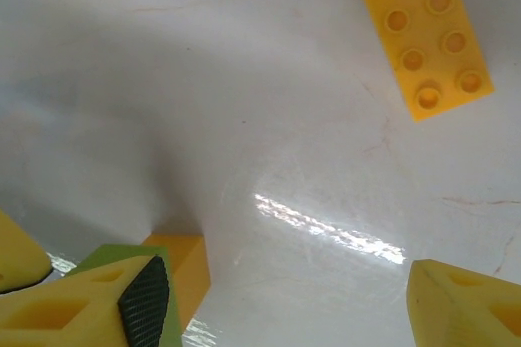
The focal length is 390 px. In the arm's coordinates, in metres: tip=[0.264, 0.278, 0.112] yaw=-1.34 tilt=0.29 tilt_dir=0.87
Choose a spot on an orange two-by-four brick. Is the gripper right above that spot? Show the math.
Orange two-by-four brick: pixel (422, 25)
Spot straight below the gripper: (320, 158)
Offset right in the image: about 0.039 m
Offset up in the image: about 0.061 m
Image right, in the arm's axes = (cos(yaw), sin(yaw)) = (cos(-1.34), sin(-1.34)) = (0.229, -0.973)
Image up, in the arm's axes = (-sin(yaw), cos(yaw)) = (0.973, 0.229)
Move = offset right * image right + offset up * image up = 0.039 * (0.229, -0.973) + 0.061 * (0.973, 0.229) = (0.068, -0.024) m
Target = tip + move = (0.264, 0.278) + (0.068, -0.024) = (0.332, 0.254) m
Distance to move = sqrt(0.068^2 + (-0.024)^2) = 0.072 m
Lined up (within 0.02 m)? 0.072 >= 0.02, so no
